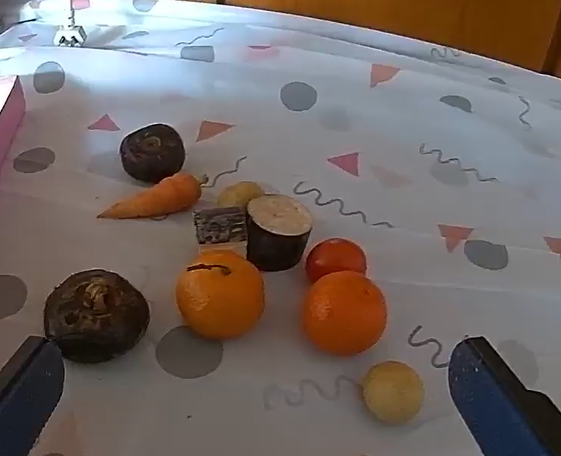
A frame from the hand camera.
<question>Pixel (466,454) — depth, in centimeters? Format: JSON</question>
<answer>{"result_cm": 18.0}</answer>
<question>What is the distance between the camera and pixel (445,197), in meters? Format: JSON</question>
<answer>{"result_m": 0.319}</answer>
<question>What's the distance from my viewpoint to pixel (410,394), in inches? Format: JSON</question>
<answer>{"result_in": 7.2}</answer>
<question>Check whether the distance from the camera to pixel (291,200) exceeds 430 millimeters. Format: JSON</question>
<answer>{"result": false}</answer>
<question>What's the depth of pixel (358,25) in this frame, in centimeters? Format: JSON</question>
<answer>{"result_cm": 47.9}</answer>
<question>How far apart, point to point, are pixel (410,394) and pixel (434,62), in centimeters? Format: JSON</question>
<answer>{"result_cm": 38.5}</answer>
